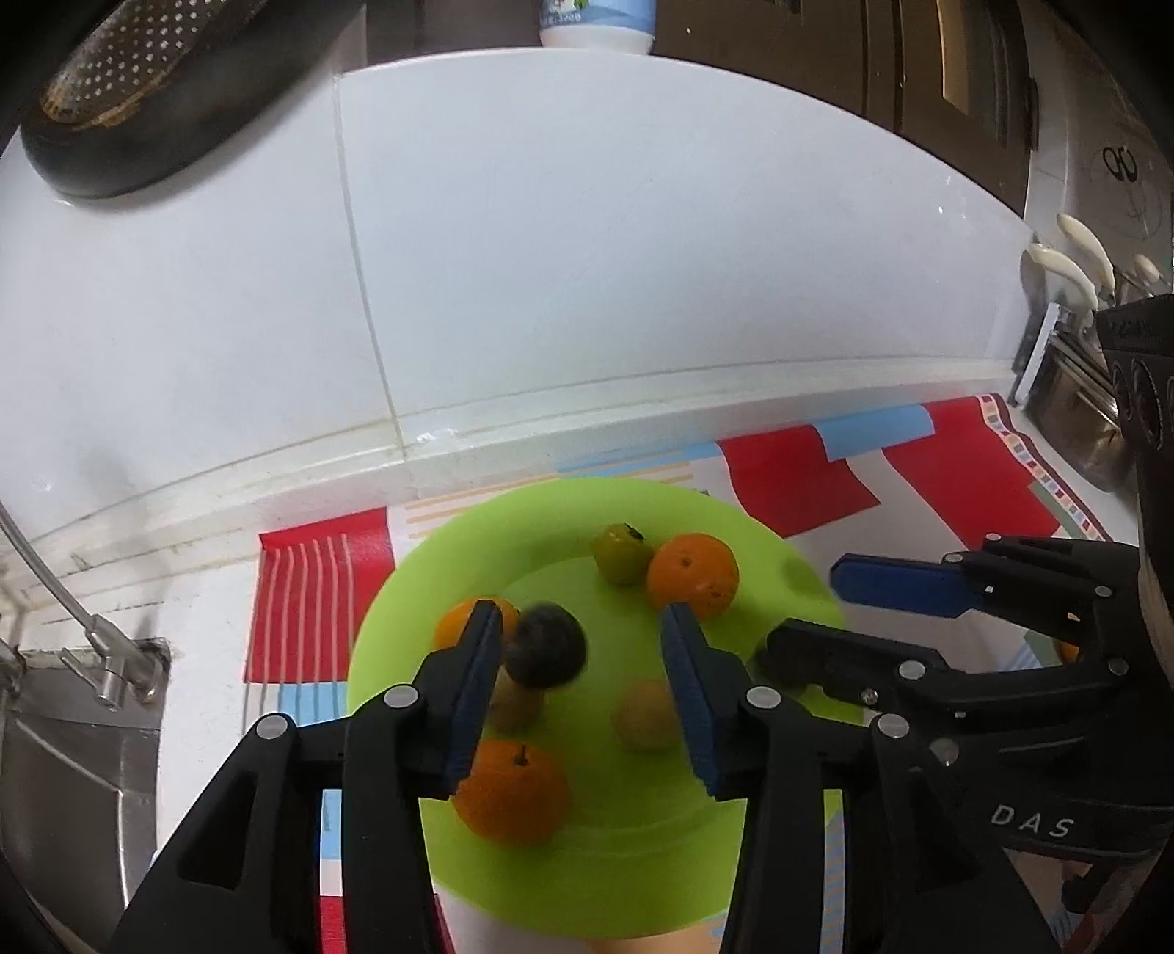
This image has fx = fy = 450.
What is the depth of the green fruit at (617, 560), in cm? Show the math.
True span: about 2.6 cm
Edge pixels: (602, 576), (643, 537)
Span in pixels = sqrt((643 - 602)^2 + (576 - 537)^2) = 57 px
Distance from the camera = focal length * true span / span in pixels = 450 * 2.6 / 57 = 20.5 cm
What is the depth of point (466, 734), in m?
0.079
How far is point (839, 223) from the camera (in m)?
0.211
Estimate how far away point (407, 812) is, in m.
0.053
